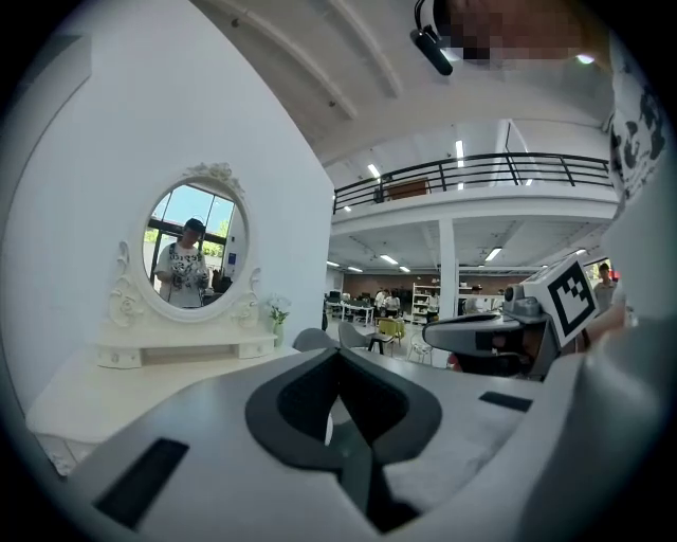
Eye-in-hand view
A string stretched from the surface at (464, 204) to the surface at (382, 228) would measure 1.51 m.
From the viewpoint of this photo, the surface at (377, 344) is 2.25 m away.
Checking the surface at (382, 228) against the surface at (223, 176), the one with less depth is the surface at (223, 176).
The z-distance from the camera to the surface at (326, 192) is 1.26 m.
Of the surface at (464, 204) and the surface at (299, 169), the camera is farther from the surface at (464, 204).
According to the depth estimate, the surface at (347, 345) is 1.35 m from the camera.
